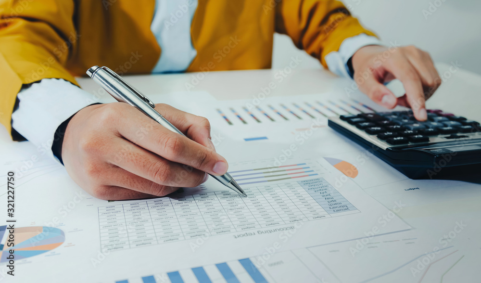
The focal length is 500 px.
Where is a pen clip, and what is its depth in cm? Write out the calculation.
Location: (130, 87)
Opposite edges: (102, 67), (155, 107)
Span in pixels = sqrt((155 - 102)^2 + (107 - 67)^2) = 66 px
Actual span: about 4.2 cm
Depth = focal length * actual span / span in pixels = 500 * 4.2 / 66 = 31.8 cm
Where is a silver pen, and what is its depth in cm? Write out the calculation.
Location: (144, 108)
Opposite edges: (94, 66), (246, 196)
Span in pixels = sqrt((246 - 94)^2 + (196 - 66)^2) = 200 px
Actual span: about 12.5 cm
Depth = focal length * actual span / span in pixels = 500 * 12.5 / 200 = 31.2 cm
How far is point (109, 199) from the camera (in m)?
0.30
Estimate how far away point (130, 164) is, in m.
0.29
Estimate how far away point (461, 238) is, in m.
0.28
